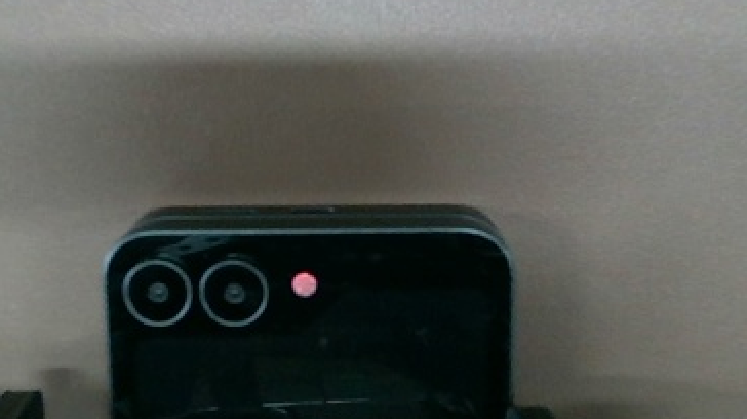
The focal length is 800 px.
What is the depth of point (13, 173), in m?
0.149
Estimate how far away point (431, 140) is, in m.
0.146
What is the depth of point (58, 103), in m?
0.147
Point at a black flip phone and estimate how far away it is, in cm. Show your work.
Pixel: (308, 403)
Opposite edges: (111, 404), (507, 404)
Size in the image = 507 - 111 = 396 px
Physical size: about 6.7 cm
Depth = focal length * physical size / size in the image = 800 * 6.7 / 396 = 13.5 cm
